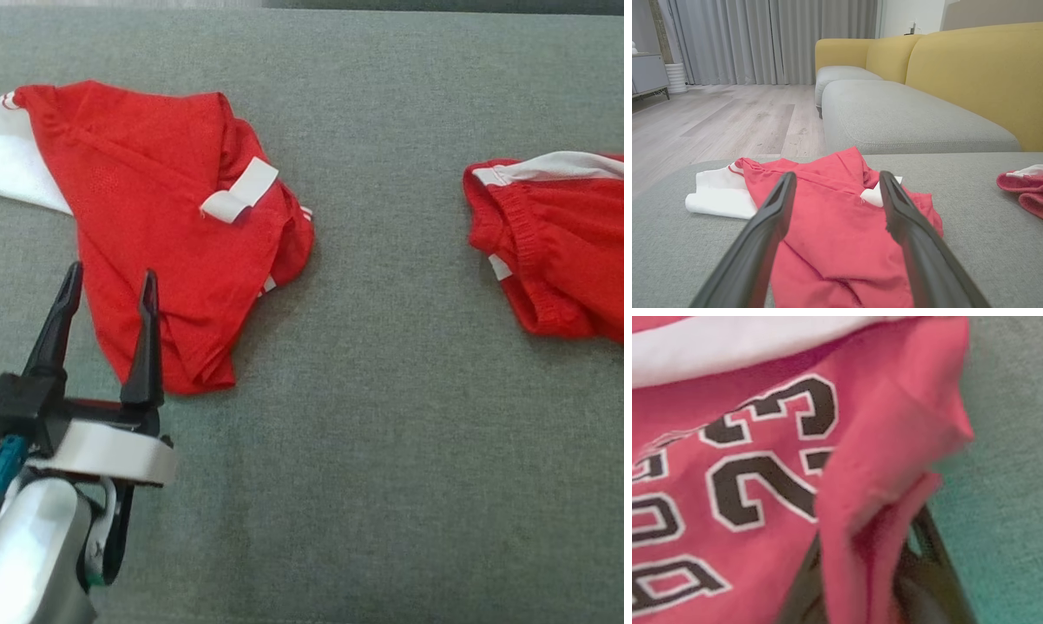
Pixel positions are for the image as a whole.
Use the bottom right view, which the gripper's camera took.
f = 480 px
From the camera, how far is the surface at <1019, 461>?
=> 5.0in
Tell me the distance between the surface at <982, 384> and the surface at <1019, 393>.
=> 0.4in
Work out how far the surface at <995, 504> is from the camera's viewpoint.
=> 4.8in
